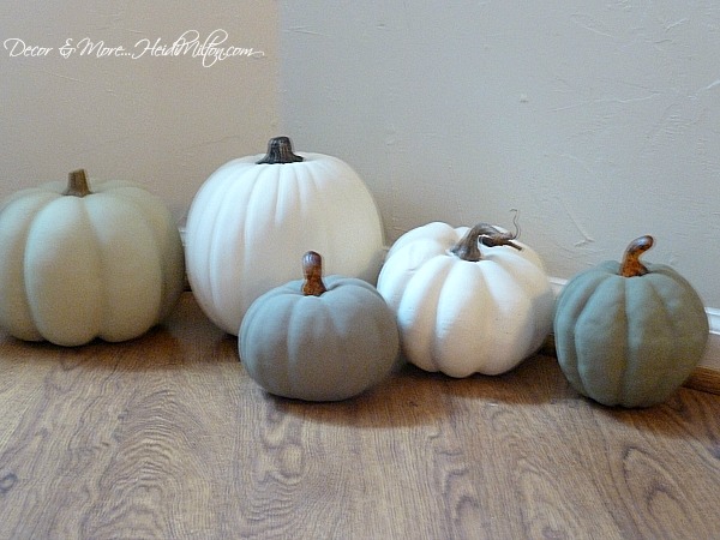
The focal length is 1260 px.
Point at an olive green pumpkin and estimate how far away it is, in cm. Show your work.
Location: (629, 330)
Edge pixels: (586, 395), (671, 268)
Span in pixels = √((671 − 586)² + (395 − 268)²) = 153 px
Real span ≈ 15.8 cm
Depth = focal length × real span / span in pixels = 1260 × 15.8 / 153 = 130.1 cm
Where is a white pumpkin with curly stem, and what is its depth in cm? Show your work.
Location: (467, 298)
Edge pixels: (384, 264), (549, 331)
Span in pixels = √((549 − 384)² + (331 − 264)²) = 178 px
Real span ≈ 19.6 cm
Depth = focal length × real span / span in pixels = 1260 × 19.6 / 178 = 138.7 cm
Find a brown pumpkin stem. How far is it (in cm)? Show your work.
Location: (481, 237)
Edge pixels: (450, 250), (514, 235)
Span in pixels = √((514 − 450)² + (250 − 235)²) = 66 px
Real span ≈ 7.3 cm
Depth = focal length × real span / span in pixels = 1260 × 7.3 / 66 = 139.4 cm
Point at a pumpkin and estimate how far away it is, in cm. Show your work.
Location: (277, 228)
Edge pixels: (186, 262), (369, 192)
Span in pixels = √((369 − 186)² + (262 − 192)²) = 196 px
Real span ≈ 22.4 cm
Depth = focal length × real span / span in pixels = 1260 × 22.4 / 196 = 144.0 cm
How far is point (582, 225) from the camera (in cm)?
145.4
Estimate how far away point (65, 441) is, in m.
1.27
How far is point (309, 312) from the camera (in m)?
1.31
